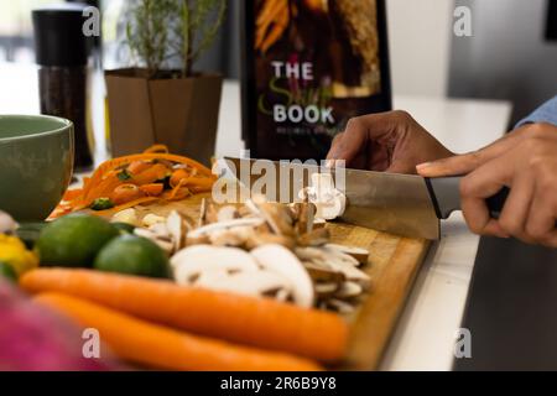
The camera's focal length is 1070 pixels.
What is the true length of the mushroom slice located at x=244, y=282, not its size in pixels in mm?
58 mm
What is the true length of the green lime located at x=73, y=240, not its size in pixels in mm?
53 mm
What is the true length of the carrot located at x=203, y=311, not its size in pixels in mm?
193 mm
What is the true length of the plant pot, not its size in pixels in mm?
109 mm
